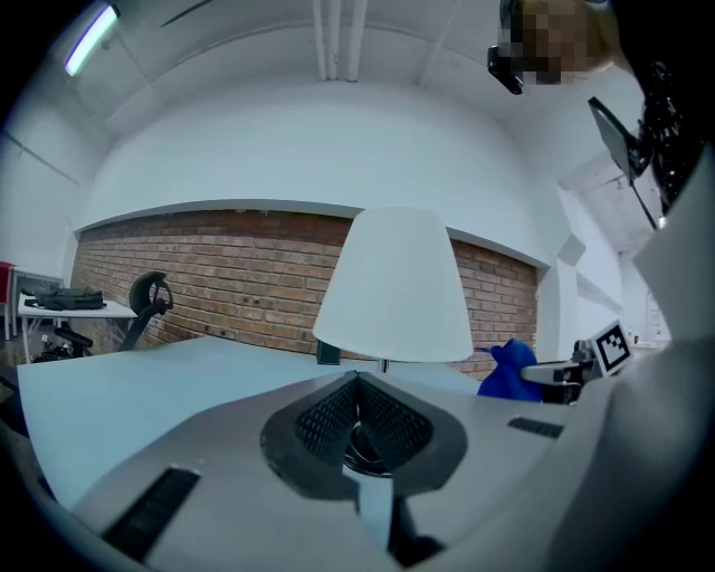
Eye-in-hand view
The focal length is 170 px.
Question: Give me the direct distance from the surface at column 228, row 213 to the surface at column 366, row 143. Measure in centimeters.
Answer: approximately 86.2 cm

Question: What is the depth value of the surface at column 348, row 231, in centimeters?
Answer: approximately 82.5 cm

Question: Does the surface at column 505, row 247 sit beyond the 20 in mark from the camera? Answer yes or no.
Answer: yes

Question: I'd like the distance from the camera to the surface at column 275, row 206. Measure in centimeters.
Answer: approximately 72.3 cm

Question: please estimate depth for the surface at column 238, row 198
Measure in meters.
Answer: approximately 0.654 m

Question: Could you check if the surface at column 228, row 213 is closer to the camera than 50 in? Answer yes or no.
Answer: yes

